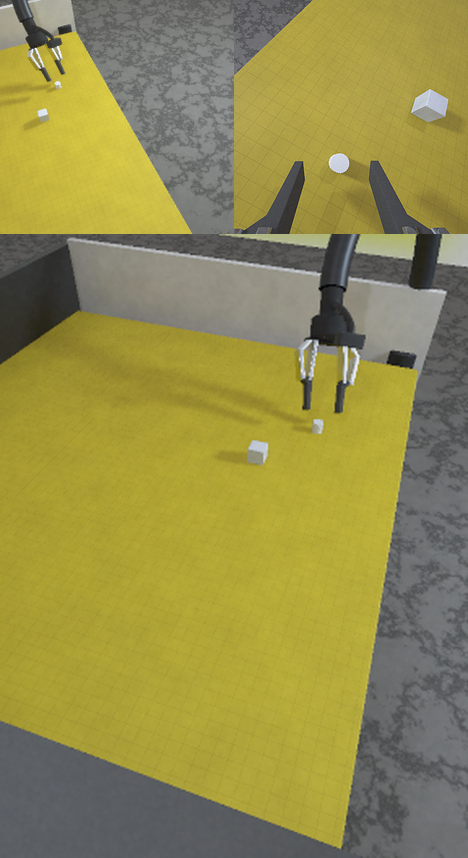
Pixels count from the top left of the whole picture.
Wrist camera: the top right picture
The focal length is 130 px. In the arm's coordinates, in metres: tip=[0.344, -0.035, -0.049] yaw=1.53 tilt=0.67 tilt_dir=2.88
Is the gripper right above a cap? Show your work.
Cap: at (339, 163)
Going straight down, the gripper lands at: (333, 169)
Error right in the picture ≈ 0.006 m
Error up in the picture ≈ 0.006 m
Picture right, in the arm's axes = (cos(yaw), sin(yaw)) = (cos(1.53), sin(1.53)) = (0.041, 0.999)
Picture up, in the arm's axes = (-sin(yaw), cos(yaw)) = (-0.999, 0.041)
Move = error right × picture right + error up × picture up = 0.006 × (0.041, 0.999) + 0.006 × (-0.999, 0.041) = (-0.006, 0.006) m
Goal = tip + move = (0.344, -0.035) + (-0.006, 0.006) = (0.338, -0.029) m
Length of the move = √((-0.006)² + 0.006²) = 0.008 m
Lined up (within 0.02 m)? 0.008 < 0.02, so yes
